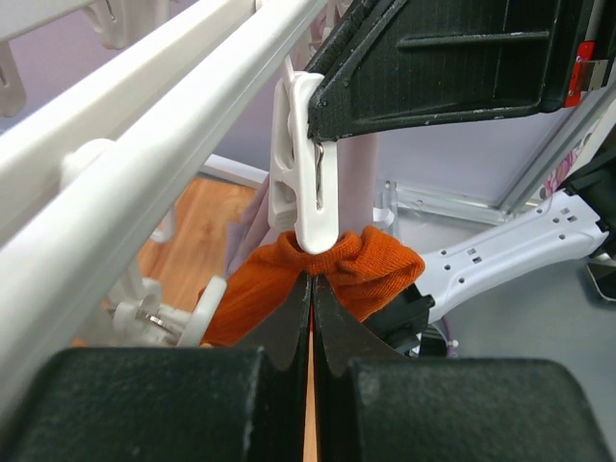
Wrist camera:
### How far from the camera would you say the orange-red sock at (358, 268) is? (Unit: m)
Roughly 0.135m.

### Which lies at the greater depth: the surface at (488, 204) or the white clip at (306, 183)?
The surface at (488, 204) is further away.

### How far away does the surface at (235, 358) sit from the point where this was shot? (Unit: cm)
Around 3.3cm.

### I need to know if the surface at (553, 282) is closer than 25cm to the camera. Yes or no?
No.

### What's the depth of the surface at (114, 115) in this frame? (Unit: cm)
Estimated at 6.8cm.

